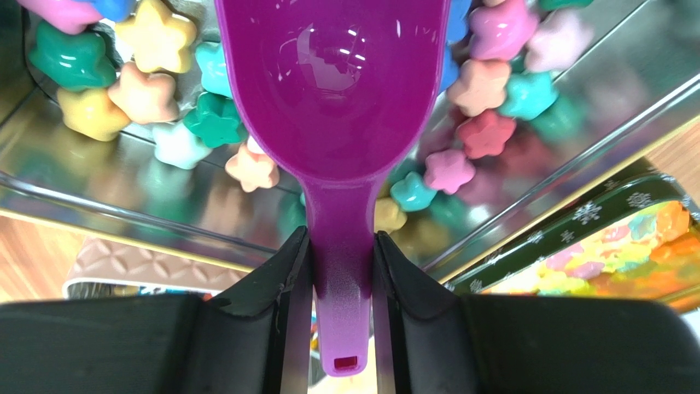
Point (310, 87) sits 10.4 cm from the camera.
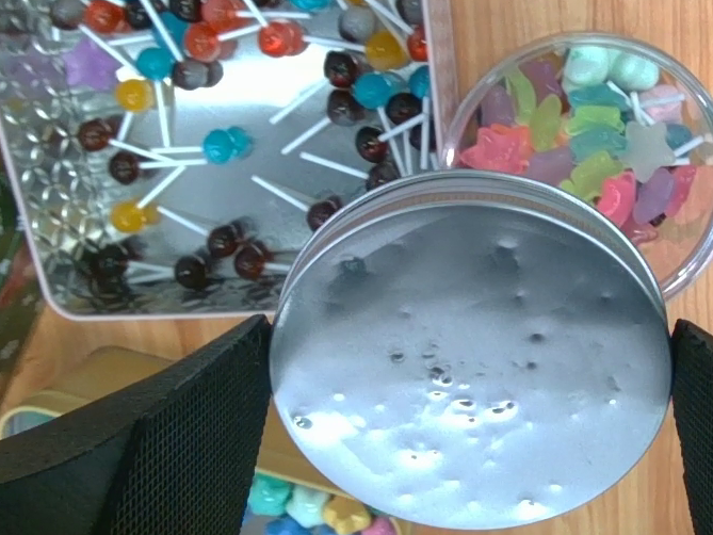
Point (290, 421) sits 14.2 cm from the camera.
